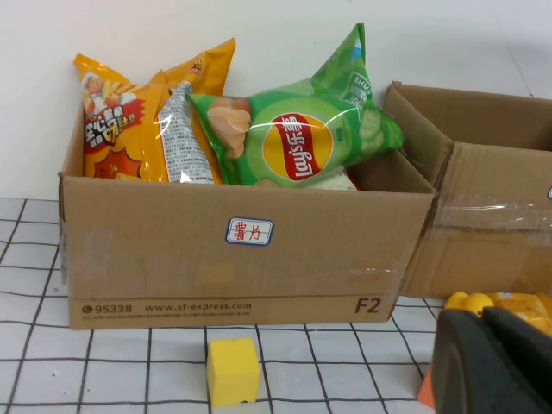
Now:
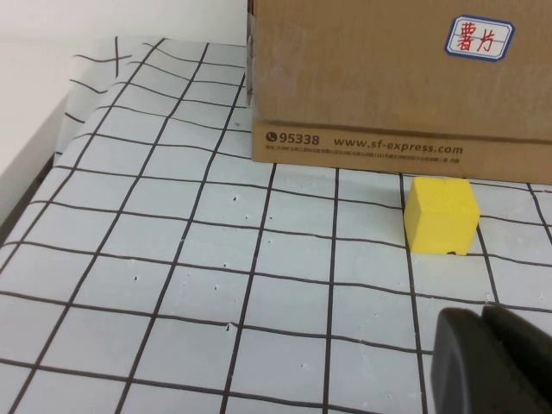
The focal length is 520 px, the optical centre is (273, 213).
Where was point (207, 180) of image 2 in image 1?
[25, 358]
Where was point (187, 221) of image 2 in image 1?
[6, 405]
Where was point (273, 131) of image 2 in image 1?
[89, 305]
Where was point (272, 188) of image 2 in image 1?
[89, 358]
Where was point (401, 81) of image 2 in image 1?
[195, 262]
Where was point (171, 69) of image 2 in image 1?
out of view
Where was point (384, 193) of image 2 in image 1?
[190, 349]
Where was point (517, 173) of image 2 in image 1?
[294, 318]
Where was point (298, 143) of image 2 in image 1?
[113, 312]
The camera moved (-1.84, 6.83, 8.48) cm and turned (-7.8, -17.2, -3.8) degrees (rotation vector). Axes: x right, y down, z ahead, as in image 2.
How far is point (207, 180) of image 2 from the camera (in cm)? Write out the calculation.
Match in image 1: (25, 358)
Lens distortion: small
Corrected for the turn = (25, 358) rotated by (7.8, 17.2, 3.8) degrees = (195, 264)
Disparity in y = 264 - 180 = 84 px
Pixels from centre = 264 - 213 = 51 px
Depth = (focal length · move down - pixels from centre · move ahead) / disparity = (520 · 6.83 - 51 · 8.48) / 84 = (3551.6 - 432.48) / 84 = 3119.12 / 84 = 37.1 cm
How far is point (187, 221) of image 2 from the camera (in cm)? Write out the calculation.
Match in image 1: (6, 405)
Lens distortion: small
Corrected for the turn = (6, 405) rotated by (7.8, 17.2, 3.8) degrees = (179, 302)
Disparity in y = 302 - 221 = 81 px
Pixels from centre = 302 - 213 = 89 px
Depth = (focal length · move down - pixels from centre · move ahead) / disparity = (520 · 6.83 - 89 · 8.48) / 81 = (3551.6 - 754.72) / 81 = 2796.88 / 81 = 34.5 cm
